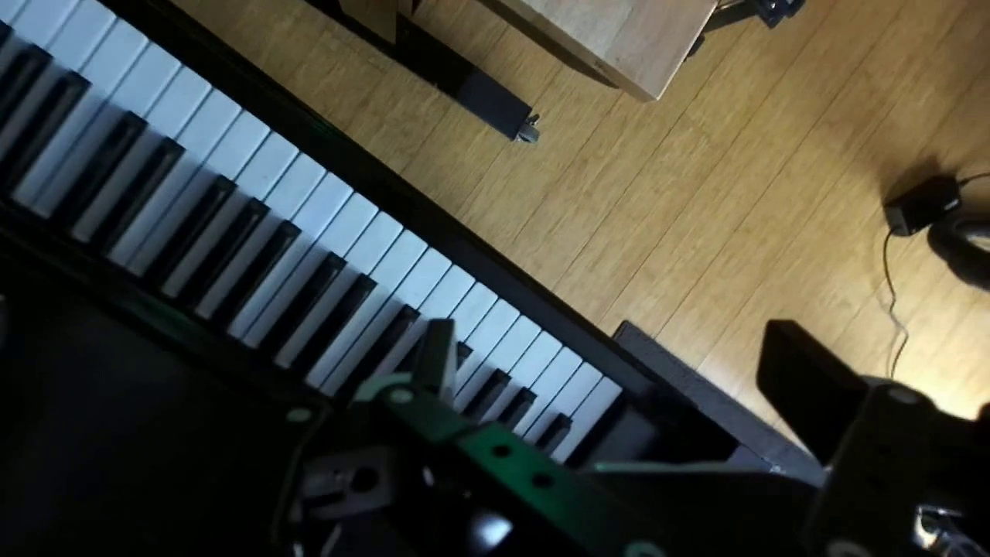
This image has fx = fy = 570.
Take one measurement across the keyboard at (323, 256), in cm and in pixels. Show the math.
Actual size ≈ 18.2 cm
Opposite edges: (260, 358), (382, 164)
Size in the image = √((382 - 260)² + (358 - 164)²) = 229 px
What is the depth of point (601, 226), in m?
1.30
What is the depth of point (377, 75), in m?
1.16
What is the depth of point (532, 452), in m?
0.09
